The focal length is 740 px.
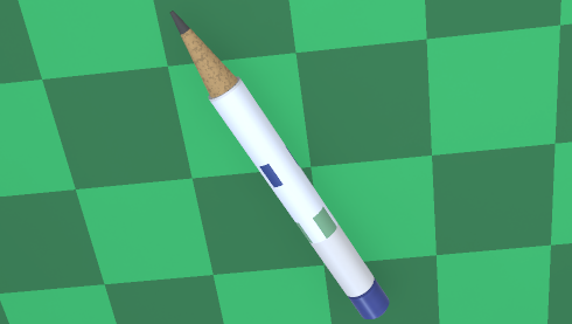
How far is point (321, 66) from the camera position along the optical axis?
0.199m

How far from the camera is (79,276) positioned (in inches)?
9.27

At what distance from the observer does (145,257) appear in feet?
0.759

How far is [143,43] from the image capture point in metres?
0.198

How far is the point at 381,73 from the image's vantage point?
0.654ft

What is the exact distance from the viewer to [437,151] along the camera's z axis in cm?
21.0

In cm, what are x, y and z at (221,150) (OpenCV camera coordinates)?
(-1.8, -0.3, 21.2)

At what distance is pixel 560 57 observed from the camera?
7.67 inches

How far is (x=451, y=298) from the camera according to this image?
0.234m

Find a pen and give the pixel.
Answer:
(285,177)
